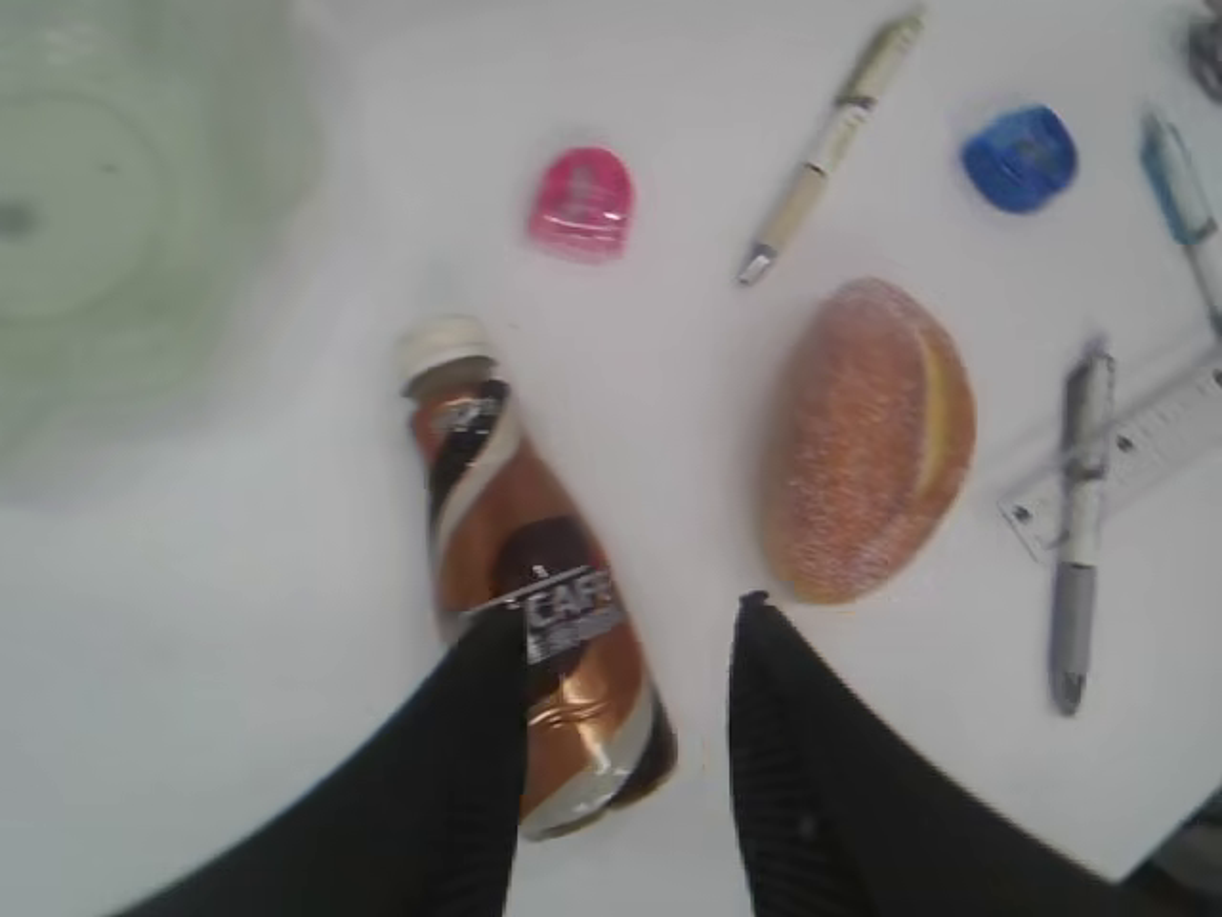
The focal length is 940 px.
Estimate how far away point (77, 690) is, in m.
0.31
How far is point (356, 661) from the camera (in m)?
0.32
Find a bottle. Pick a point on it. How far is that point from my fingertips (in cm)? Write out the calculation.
Where the fingertips would meet: pixel (628, 675), depth ≈ 12.0 cm
Bottle: pixel (510, 543), depth ≈ 28.4 cm
Ahead = object depth - fingertip depth = 28.4 - 12.0 = 16.4 cm
Right of the fingertips ≈ -3.2 cm
Down from the fingertips ≈ 0.3 cm
Straight-line distance = √(ahead² + right² + down²) = √(16.4² + (-3.2)² + 0.3²) = 16.7 cm
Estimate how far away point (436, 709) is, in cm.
9.1
